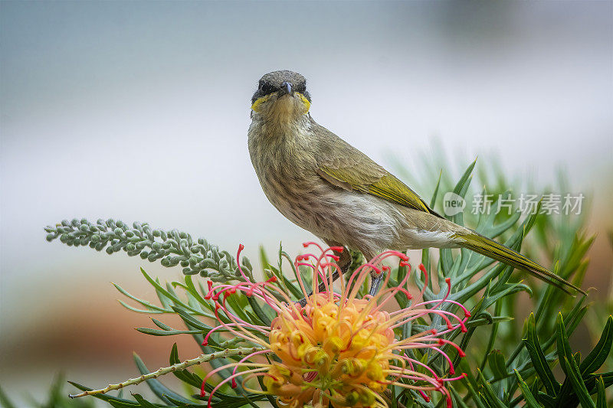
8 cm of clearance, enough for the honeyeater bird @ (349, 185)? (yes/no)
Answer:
Yes.
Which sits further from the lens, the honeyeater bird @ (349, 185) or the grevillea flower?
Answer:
The honeyeater bird.
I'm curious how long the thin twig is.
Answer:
6 cm.
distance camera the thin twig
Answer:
25 cm.
